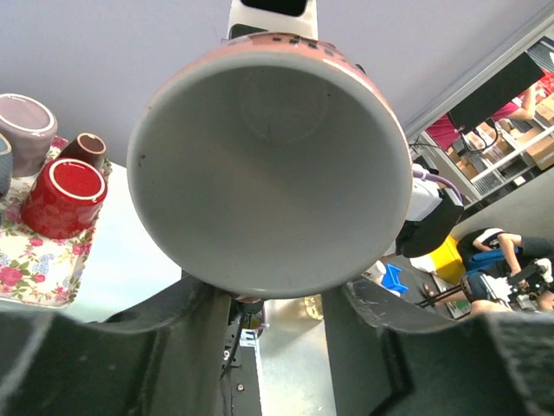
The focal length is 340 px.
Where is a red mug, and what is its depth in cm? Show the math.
Position in the image: (62, 204)
Edge pixels: (45, 236), (85, 163)
Apparent span = √((85 − 45)² + (236 − 163)²) = 83 px
Physical span ≈ 11.5 cm
Depth = focal length × physical span / apparent span = 340 × 11.5 / 83 = 47.1 cm
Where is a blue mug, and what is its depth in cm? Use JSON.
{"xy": [6, 158], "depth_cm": 41.5}
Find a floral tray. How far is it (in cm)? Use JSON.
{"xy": [41, 268], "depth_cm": 44.3}
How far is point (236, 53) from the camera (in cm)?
6.4
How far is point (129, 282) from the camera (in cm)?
52.0
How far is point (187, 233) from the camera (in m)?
0.097
